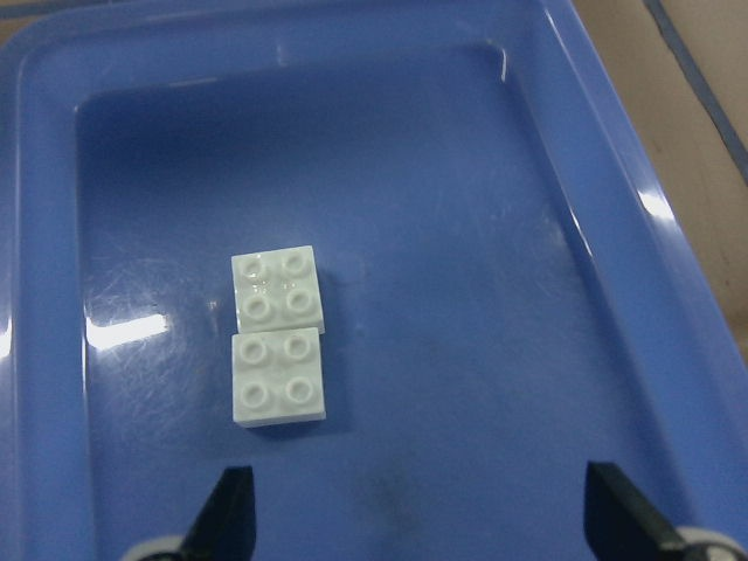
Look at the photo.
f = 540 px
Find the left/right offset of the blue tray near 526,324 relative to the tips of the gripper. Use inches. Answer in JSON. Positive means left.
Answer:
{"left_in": -2.0}
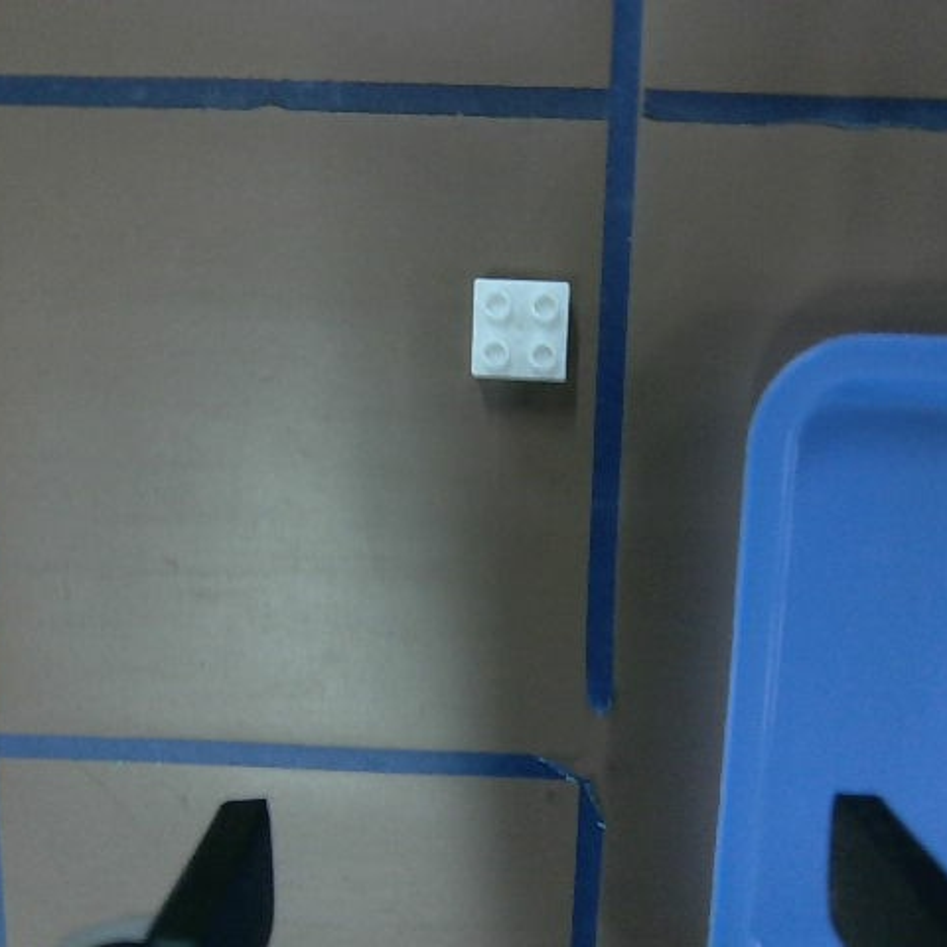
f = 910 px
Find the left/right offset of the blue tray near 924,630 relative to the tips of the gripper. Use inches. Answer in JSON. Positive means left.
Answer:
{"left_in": -5.7}
